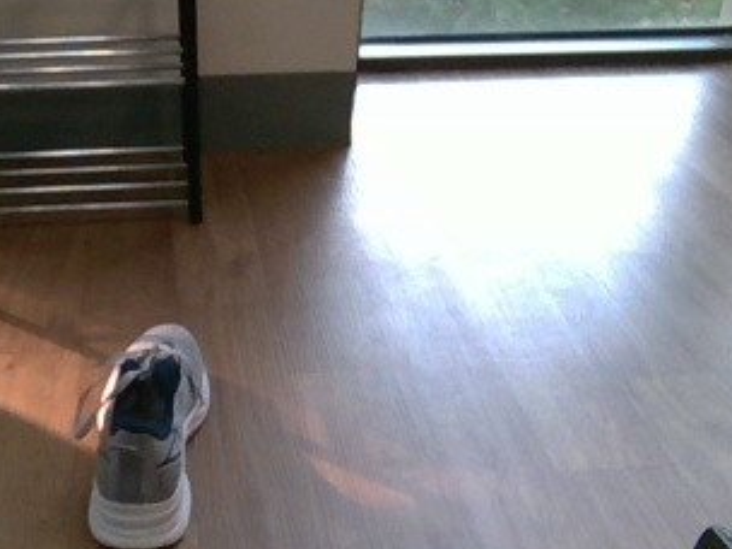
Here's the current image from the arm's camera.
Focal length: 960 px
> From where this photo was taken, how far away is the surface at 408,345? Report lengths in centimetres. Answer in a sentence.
The z-distance from the camera to the surface at 408,345 is 106.7 cm.
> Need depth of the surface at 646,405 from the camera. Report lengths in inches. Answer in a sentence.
Measured from the camera, the surface at 646,405 is 39.9 in away.
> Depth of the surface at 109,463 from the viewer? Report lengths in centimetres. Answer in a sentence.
Seen from the camera, the surface at 109,463 lies at a depth of 74.4 cm.
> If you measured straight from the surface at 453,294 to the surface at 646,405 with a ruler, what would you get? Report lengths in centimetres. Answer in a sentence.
The actual distance between the surface at 453,294 and the surface at 646,405 is close to 26.2 cm.
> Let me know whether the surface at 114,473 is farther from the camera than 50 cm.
yes
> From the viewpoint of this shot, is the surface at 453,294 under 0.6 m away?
no
